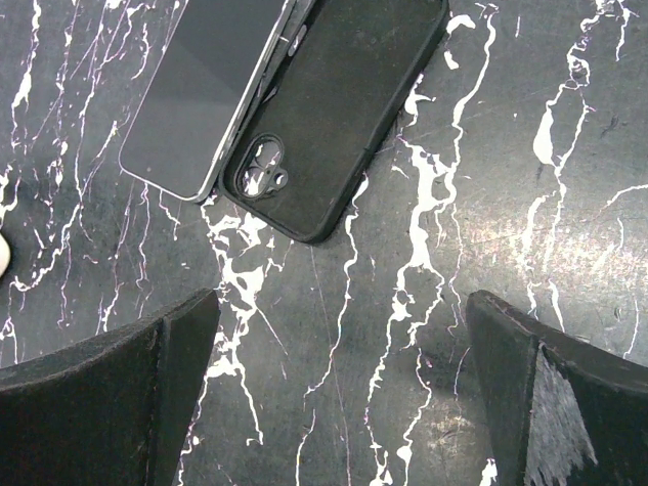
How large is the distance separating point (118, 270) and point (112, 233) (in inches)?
0.99

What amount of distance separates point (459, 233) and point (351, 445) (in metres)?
0.120

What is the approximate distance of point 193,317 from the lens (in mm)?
131

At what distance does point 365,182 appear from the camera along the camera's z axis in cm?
23.6

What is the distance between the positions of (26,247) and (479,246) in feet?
1.022

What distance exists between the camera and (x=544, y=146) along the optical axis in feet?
0.665

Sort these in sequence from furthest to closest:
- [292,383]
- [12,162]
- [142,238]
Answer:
1. [12,162]
2. [142,238]
3. [292,383]

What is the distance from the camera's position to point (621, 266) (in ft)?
0.604

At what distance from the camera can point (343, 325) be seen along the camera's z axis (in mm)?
232

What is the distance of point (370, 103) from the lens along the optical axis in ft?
0.774

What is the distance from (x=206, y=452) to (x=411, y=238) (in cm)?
16.7

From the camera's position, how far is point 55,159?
0.331 m

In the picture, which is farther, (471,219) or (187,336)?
(471,219)

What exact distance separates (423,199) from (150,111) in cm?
18.1

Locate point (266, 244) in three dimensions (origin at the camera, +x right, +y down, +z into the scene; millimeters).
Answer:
(-32, 1, 256)

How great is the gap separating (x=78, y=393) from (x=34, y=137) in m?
0.329

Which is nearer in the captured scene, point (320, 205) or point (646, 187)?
point (646, 187)

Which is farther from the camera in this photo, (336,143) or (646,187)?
(336,143)

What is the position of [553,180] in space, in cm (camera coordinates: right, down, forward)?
(10.8, -2.9, 19.9)

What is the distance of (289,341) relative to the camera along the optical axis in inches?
9.59

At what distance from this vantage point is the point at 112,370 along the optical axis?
0.295 feet

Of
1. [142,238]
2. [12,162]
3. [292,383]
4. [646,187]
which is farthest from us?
[12,162]

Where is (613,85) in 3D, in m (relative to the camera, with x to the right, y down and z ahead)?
(0.134, -0.073, 0.193)
